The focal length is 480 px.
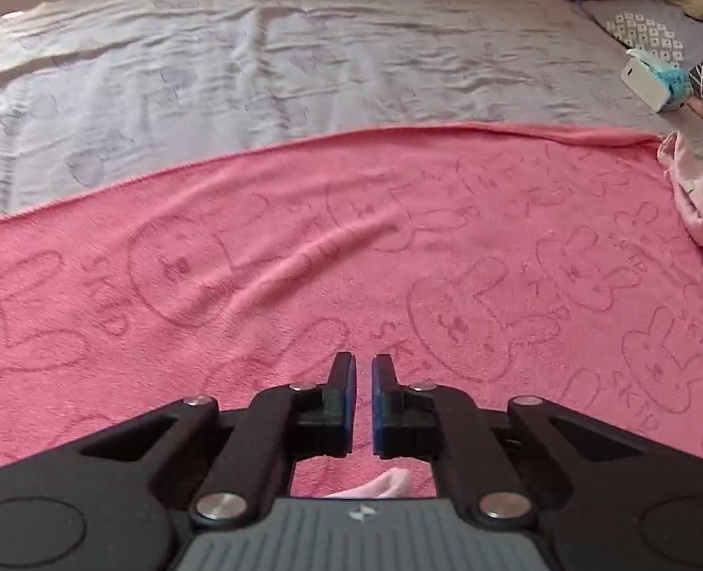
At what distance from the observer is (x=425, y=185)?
35.7cm

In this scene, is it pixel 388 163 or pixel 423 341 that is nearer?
pixel 423 341

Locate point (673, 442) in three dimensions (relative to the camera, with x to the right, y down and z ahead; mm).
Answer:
(219, 113, 265)

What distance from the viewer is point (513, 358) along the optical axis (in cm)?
27.9

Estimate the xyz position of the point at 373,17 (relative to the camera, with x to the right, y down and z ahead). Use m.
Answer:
(0.025, -0.334, 0.535)

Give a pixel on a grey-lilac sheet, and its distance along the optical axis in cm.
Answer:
[169, 51], 38.0 cm

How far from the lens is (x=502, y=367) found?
27.2 cm

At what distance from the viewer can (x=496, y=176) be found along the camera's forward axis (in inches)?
15.53

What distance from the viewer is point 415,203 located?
0.342 metres

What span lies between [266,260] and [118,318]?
9.1 cm

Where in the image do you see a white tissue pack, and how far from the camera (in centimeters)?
(653, 87), 64.2 centimeters

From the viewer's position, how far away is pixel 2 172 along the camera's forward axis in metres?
0.257

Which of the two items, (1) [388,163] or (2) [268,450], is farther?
(1) [388,163]

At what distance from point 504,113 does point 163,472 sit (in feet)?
1.662

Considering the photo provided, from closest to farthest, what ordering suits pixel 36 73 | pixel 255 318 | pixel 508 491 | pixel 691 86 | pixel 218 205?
pixel 508 491 → pixel 255 318 → pixel 218 205 → pixel 36 73 → pixel 691 86

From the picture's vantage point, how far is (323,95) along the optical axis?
401mm

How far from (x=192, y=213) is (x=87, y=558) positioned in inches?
9.96

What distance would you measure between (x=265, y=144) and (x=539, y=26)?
63.6 cm

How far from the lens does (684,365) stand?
31.4 centimetres
